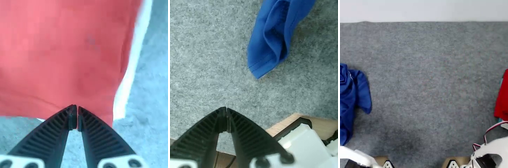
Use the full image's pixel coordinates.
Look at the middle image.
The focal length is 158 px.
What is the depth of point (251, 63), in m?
0.177
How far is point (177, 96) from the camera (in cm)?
20.6
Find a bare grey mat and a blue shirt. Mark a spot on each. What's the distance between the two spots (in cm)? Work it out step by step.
Bare grey mat: pixel (177, 52), depth ≈ 18.7 cm
Blue shirt: pixel (275, 35), depth ≈ 15.4 cm
Gap in the image plane ≈ 10.8 cm
Depth gap = 18.7 − 15.4 = 3.3 cm
Total distance = √(gap in the image plane² + depth gap²) = √(10.8² + 3.3²) = 11.3 cm
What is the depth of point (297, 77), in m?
0.185
